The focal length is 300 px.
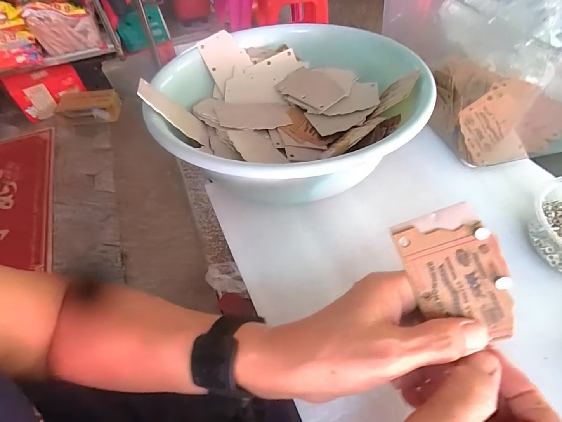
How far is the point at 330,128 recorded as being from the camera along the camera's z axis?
36.4 centimetres

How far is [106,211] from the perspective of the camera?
4.326 ft

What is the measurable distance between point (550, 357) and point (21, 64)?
220.4 centimetres

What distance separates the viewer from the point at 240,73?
0.409 metres

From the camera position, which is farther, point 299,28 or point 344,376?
point 299,28

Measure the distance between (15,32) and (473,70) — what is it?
195.5cm

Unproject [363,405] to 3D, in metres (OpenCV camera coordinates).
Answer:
(0.061, 0.144, 0.226)

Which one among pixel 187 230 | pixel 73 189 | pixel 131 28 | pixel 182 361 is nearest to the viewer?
pixel 182 361

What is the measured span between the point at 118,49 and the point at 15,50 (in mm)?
459

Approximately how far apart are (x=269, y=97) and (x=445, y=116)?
22.2cm

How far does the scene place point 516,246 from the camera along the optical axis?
30.0cm

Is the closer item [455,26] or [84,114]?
[455,26]

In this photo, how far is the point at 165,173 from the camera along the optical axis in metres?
1.350

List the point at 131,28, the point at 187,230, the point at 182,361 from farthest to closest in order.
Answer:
the point at 131,28, the point at 187,230, the point at 182,361

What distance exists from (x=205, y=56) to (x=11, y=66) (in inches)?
69.63

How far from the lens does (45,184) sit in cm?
141.0

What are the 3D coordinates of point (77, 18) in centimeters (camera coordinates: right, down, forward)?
(-100.1, -94.6, 149.6)

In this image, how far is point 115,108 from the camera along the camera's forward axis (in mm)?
1664

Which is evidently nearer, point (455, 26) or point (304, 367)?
point (304, 367)

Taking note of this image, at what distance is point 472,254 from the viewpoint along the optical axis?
188 mm

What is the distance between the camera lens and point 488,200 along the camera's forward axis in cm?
33.0

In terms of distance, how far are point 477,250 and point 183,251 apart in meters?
1.119

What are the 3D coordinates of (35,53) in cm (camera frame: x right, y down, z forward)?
(-125.3, -80.3, 155.9)
